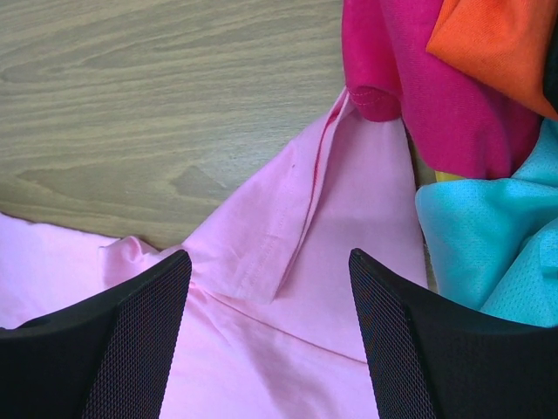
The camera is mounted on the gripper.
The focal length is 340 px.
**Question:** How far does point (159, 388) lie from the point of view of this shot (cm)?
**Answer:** about 11.3 cm

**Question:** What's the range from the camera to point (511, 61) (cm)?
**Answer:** about 10.7 cm

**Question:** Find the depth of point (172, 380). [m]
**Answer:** about 0.289 m

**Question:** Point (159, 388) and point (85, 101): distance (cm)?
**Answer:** about 25.6 cm

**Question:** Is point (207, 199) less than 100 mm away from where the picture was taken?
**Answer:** no

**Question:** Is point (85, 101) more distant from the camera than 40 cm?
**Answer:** no

